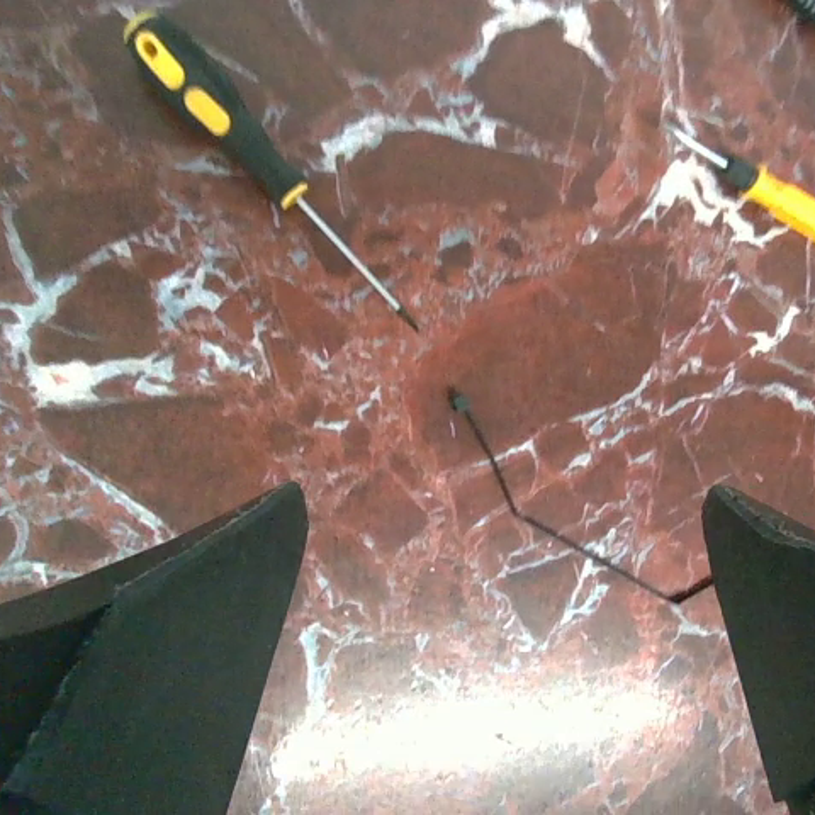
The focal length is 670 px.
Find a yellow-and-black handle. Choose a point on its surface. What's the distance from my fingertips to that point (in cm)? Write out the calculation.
Where the fingertips would meet: pixel (478, 489), depth ≈ 15.0 cm
Yellow-and-black handle: pixel (177, 67), depth ≈ 25.0 cm
Forward = object depth - fingertip depth = 25.0 - 15.0 = 10.0 cm
Right of the fingertips ≈ -11.9 cm
Down from the fingertips ≈ -14.8 cm
Straight-line distance = √(forward² + right² + down²) = √(10.0² + (-11.9)² + (-14.8)²) = 21.5 cm
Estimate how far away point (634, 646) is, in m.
0.338
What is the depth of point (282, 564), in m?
0.132
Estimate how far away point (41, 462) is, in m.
0.255
